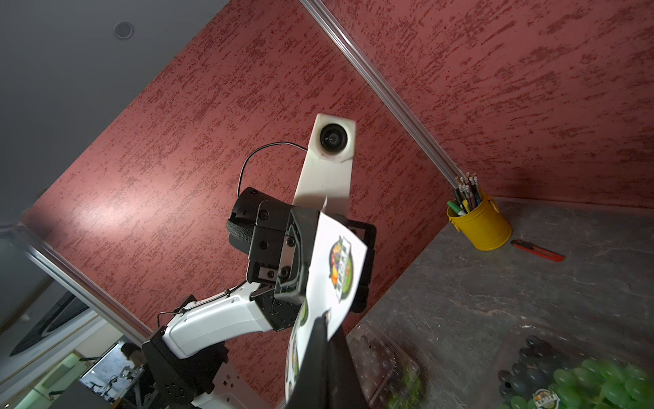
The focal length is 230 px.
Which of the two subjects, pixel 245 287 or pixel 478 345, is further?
pixel 478 345

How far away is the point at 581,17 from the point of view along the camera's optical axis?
29.5cm

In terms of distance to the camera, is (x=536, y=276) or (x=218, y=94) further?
(x=218, y=94)

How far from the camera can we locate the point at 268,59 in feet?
2.293

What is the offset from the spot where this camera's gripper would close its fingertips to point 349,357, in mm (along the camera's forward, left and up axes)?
(-22, -8, 4)

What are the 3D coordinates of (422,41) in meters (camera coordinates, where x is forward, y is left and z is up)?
(0.509, -0.220, 0.329)

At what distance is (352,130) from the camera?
0.580 feet

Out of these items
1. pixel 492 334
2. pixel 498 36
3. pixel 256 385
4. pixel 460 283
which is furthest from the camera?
pixel 256 385

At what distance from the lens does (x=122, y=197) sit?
2.214ft

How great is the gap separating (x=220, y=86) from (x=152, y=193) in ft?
1.181

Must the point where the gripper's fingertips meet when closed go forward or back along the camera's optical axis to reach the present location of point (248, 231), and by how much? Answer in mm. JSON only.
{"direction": "forward", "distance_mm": 166}

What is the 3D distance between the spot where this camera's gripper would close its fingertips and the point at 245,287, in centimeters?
24.6

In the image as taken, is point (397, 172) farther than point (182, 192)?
Yes

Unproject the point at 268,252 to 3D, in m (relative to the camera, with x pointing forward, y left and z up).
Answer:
(0.189, 0.045, -0.040)

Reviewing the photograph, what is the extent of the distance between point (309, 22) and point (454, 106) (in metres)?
0.489

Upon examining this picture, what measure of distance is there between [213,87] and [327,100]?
34.4cm

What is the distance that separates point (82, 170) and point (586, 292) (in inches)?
46.38

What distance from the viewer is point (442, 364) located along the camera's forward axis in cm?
47.0

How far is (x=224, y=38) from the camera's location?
2.227 feet

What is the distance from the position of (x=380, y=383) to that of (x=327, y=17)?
2.904ft

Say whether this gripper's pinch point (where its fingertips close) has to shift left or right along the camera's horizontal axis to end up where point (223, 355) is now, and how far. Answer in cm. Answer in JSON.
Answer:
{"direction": "left", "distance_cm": 18.0}

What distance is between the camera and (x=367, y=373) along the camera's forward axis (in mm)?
489

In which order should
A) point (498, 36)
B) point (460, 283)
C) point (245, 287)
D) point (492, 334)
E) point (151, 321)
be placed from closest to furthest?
point (245, 287) < point (498, 36) < point (492, 334) < point (460, 283) < point (151, 321)

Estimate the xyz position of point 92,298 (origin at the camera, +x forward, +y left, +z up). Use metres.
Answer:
(0.660, 0.662, -0.263)

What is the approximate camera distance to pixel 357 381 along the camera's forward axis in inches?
2.58

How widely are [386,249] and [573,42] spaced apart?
1.992 ft

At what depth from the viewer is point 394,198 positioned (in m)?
0.780
